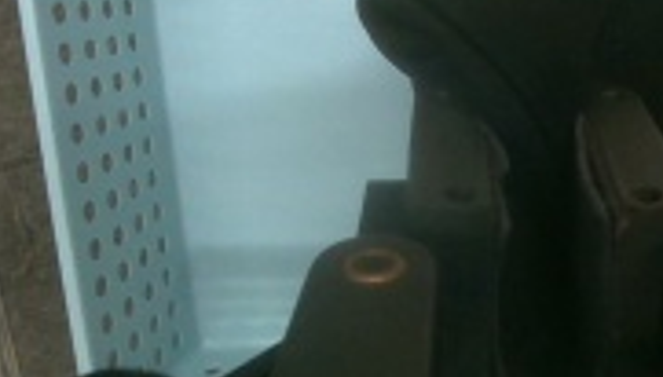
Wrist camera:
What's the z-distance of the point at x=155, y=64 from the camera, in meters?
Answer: 0.359
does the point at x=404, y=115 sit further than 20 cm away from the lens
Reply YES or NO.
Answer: YES
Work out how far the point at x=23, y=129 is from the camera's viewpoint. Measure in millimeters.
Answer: 1116
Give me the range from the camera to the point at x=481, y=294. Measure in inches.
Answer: 3.2
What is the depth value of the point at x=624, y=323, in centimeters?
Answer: 7.9
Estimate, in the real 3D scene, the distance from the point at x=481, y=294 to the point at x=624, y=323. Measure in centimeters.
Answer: 1.5
